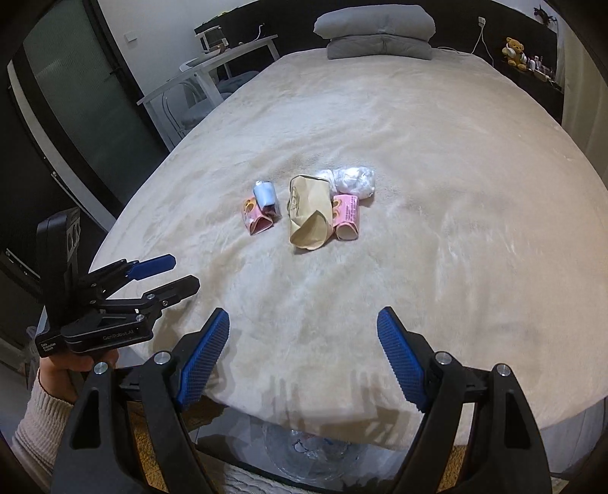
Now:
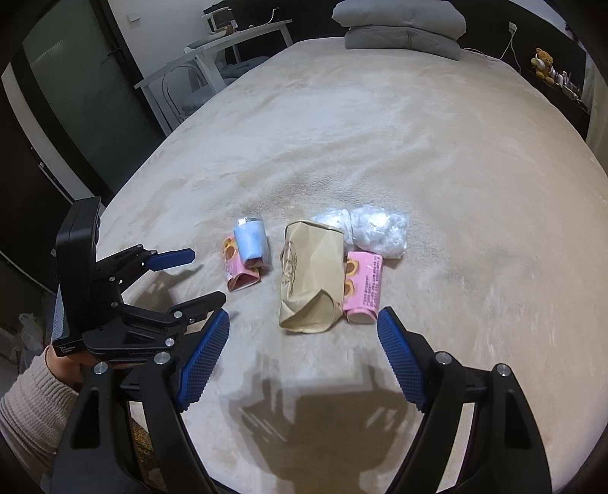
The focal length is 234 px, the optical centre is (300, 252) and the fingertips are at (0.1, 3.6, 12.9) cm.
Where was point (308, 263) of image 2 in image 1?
[306, 200]
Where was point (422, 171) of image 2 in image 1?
[385, 146]
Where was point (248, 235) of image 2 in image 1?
[264, 190]
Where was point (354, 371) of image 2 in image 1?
[347, 269]
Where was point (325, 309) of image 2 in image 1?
[320, 227]
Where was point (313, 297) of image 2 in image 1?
[312, 215]
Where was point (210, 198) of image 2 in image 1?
[229, 179]
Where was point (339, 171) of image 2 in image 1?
[325, 151]
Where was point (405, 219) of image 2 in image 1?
[370, 170]
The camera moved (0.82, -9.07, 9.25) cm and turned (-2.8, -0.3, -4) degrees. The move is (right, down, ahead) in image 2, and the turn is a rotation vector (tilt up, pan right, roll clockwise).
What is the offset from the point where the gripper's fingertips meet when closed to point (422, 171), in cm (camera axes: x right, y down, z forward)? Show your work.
Same point in image 1: (385, 146)
Lens distortion: too large to triangulate
Depth ~ 26.7 cm
Right of the camera ~ 16.1 cm
Down from the camera ~ -10.7 cm
Offset = (right, down, depth) - fingertips = (16.1, -10.7, 26.7) - (0.1, 3.6, 12.9) = (16.0, -14.3, 13.8) cm
Between the fingers? no
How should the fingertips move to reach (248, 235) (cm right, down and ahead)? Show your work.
Same point in image 1: (264, 190)
Lens distortion: small
With the camera's turn undone = (264, 190) rotated by (2.8, 0.3, 4) degrees = (270, 175)
Shift in y = 175 - 235 = -60 px
Pixels from centre = 175 - 252 = -77 px
Depth = (focal length * move down - pixels from centre * move ahead) / shift = (234 * (-9.07) - (-77) * 9.25) / (-60) = (-2122.38 - (-712.25)) / (-60) = -1410.13 / (-60) = 23.5 cm
Right of the camera = (x - centre x) * depth / focal length = (248 - 300) * 23.5 / 234 = -5.2 cm
Down from the camera = (y - centre y) * depth / focal length = (235 - 252) * 23.5 / 234 = -1.7 cm
Offset = (right, down, depth) - fingertips = (-5.2, -1.7, 23.5) - (0.1, 3.6, 12.9) = (-5.3, -5.3, 10.6) cm
Between the fingers? no
